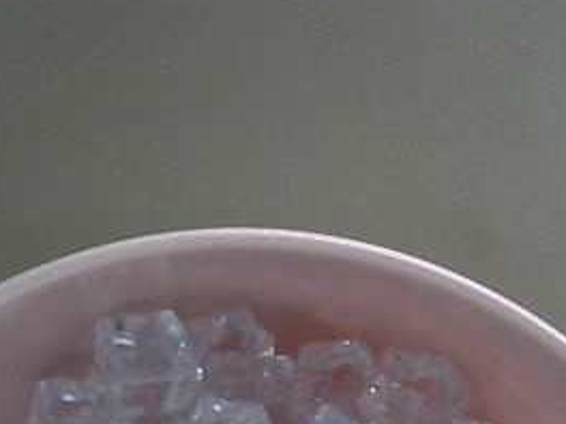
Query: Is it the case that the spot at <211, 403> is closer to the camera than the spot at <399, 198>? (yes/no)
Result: Yes
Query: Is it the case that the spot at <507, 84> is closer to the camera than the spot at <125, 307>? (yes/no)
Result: No
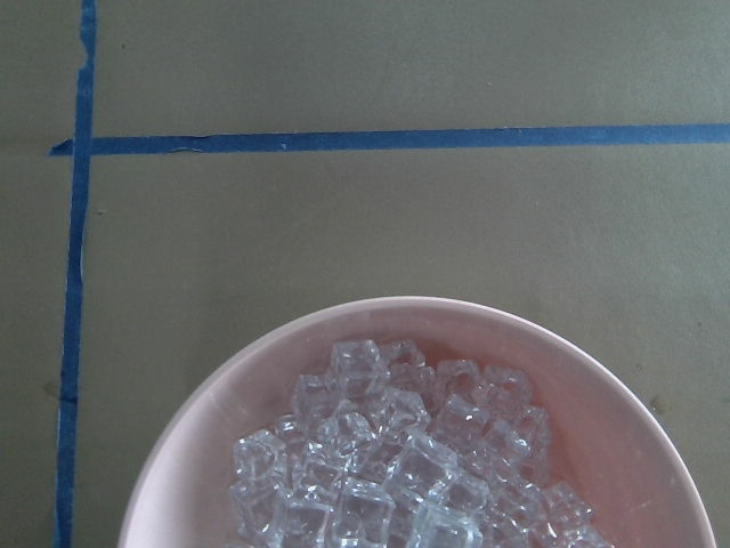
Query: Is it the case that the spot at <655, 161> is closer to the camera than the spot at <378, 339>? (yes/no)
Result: No
